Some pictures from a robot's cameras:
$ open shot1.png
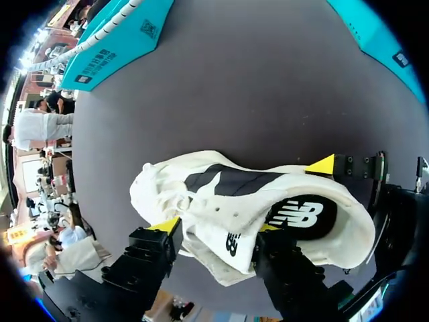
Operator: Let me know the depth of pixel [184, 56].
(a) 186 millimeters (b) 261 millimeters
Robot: a
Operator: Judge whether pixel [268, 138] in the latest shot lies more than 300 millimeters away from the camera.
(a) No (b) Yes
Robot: a
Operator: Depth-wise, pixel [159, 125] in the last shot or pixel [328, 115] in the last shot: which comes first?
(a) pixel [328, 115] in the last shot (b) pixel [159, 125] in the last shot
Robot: a
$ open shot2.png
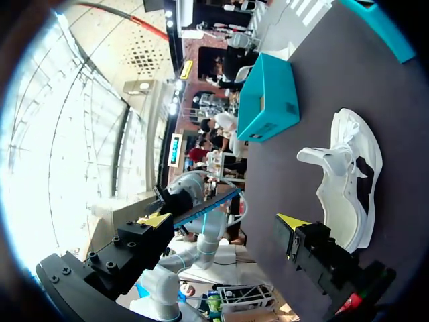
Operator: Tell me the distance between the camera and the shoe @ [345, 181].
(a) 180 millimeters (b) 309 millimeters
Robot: a
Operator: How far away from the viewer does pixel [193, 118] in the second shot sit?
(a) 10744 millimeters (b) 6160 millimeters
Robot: b
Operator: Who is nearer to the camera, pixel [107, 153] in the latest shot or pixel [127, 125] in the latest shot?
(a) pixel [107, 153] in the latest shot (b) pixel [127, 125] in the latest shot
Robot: a
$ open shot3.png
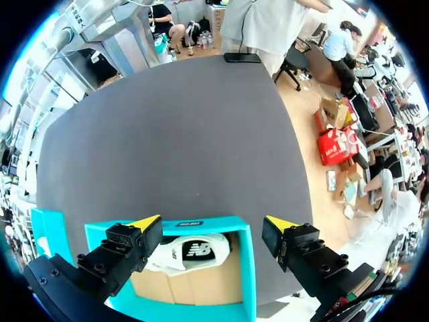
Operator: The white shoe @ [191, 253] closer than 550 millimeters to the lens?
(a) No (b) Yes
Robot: b
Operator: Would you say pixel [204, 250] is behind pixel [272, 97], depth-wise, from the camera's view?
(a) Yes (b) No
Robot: b
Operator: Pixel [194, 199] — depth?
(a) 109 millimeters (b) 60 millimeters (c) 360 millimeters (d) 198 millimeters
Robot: c
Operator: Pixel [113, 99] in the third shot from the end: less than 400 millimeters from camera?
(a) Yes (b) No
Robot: a
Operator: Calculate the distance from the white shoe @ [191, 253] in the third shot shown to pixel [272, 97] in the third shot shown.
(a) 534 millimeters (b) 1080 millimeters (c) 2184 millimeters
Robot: a
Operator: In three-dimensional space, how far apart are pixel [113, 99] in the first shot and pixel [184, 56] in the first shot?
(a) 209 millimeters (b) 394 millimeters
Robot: a
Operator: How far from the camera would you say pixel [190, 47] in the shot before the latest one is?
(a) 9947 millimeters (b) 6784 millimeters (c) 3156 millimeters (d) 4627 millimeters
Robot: d
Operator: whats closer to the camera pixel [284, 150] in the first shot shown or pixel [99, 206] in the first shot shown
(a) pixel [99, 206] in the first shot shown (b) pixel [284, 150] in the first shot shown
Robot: b
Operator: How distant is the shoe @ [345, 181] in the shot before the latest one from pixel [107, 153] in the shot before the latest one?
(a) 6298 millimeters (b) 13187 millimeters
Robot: a
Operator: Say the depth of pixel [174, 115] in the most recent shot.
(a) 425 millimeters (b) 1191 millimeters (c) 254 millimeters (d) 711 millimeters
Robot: a
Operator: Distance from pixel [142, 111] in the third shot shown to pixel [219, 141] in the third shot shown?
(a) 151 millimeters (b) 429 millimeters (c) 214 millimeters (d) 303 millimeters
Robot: d
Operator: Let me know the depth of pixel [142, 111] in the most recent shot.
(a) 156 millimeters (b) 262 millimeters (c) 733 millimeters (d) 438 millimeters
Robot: d
